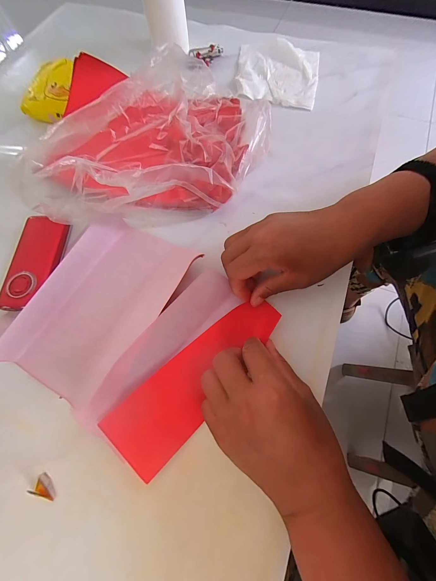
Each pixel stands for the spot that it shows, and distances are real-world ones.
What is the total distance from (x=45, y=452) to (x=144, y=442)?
104 mm

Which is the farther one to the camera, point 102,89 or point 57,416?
point 102,89

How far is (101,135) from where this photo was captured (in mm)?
272

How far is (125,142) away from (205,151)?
9.3 centimetres

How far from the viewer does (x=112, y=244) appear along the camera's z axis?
30.1 cm

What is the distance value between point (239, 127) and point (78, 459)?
1.358 feet

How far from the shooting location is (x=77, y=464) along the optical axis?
0.23m

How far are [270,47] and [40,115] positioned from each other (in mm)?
386

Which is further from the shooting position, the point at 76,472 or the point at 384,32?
the point at 384,32

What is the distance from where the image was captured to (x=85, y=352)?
25.5 cm

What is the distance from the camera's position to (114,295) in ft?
0.91

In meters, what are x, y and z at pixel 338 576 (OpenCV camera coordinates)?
(0.073, 0.172, 0.148)

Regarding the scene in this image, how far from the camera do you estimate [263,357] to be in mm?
196

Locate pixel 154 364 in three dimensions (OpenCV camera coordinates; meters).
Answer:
(-0.059, 0.069, 0.228)

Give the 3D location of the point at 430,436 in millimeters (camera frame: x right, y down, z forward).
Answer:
(253, 173, 293)

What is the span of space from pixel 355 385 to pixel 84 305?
2.165ft

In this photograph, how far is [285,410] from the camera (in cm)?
16.8

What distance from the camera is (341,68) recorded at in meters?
0.39

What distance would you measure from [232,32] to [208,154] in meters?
0.32

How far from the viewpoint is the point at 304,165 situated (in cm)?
34.1

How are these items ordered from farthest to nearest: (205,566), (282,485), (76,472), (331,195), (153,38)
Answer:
1. (153,38)
2. (331,195)
3. (76,472)
4. (205,566)
5. (282,485)

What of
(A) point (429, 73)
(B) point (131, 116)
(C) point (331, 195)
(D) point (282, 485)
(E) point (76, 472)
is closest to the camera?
(D) point (282, 485)
